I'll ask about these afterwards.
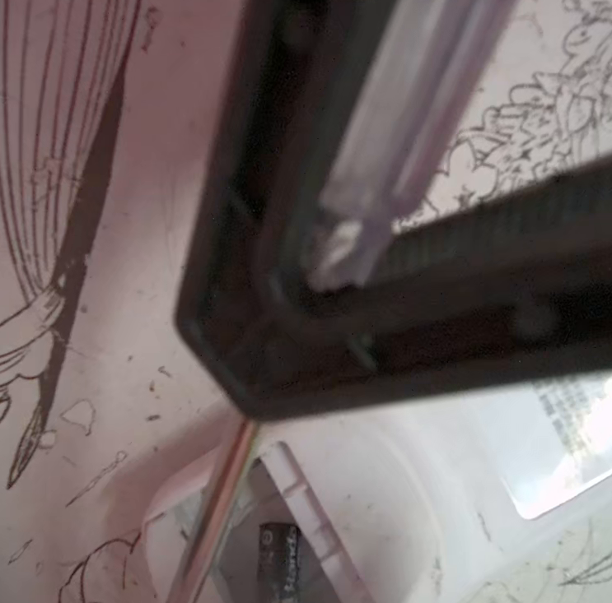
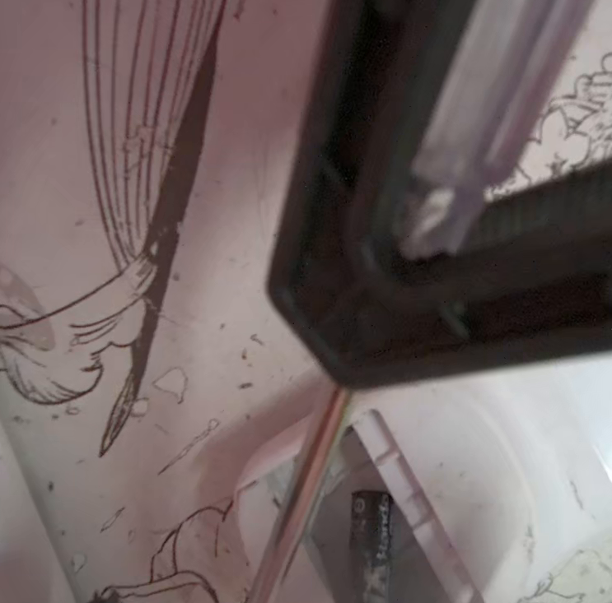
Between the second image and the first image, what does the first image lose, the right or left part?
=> left
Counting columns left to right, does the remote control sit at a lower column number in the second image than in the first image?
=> no
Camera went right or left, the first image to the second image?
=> left
